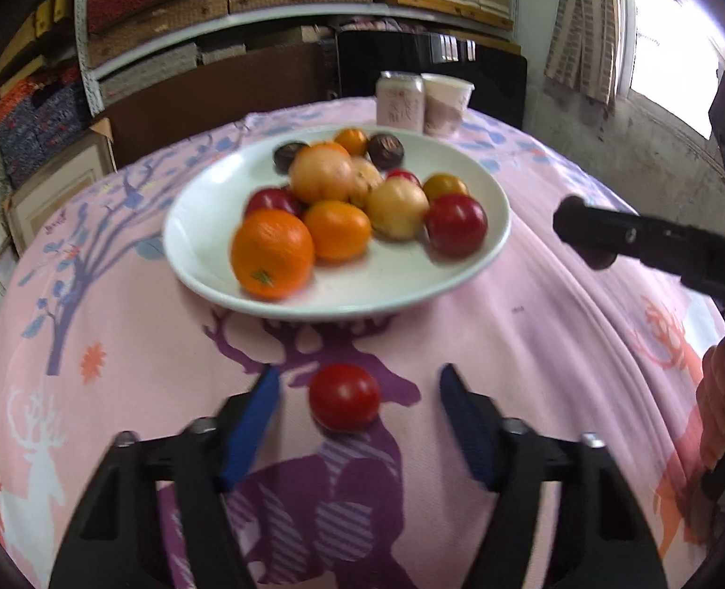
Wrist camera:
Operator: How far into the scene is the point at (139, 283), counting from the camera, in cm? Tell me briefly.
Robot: The depth of the point at (139, 283) is 17.6 cm.
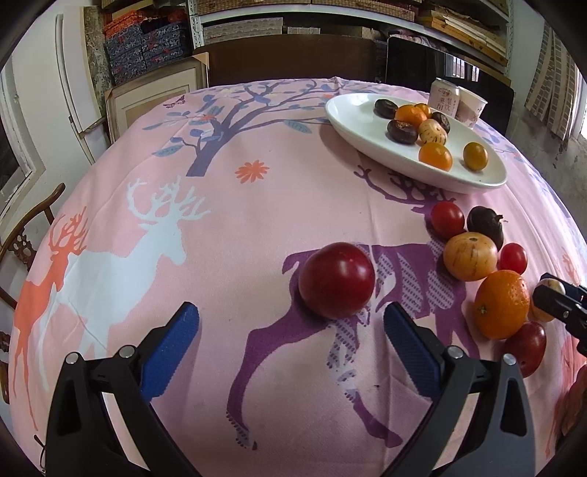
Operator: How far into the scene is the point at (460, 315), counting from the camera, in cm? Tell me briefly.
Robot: The depth of the point at (460, 315) is 11.6 cm.
